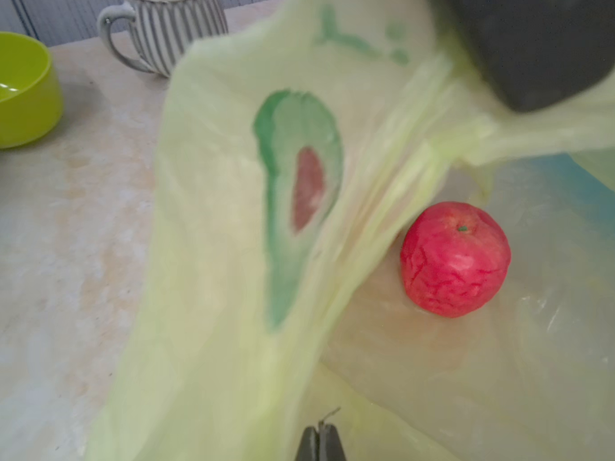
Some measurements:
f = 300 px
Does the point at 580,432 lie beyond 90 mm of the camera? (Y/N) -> Y
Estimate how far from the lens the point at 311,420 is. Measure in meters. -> roughly 0.173 m
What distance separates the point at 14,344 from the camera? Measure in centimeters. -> roughly 19.3 cm
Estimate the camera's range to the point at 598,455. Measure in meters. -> roughly 0.169 m
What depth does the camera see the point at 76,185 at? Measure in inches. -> roughly 10.5 in
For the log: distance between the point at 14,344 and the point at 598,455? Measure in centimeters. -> roughly 37.5 cm
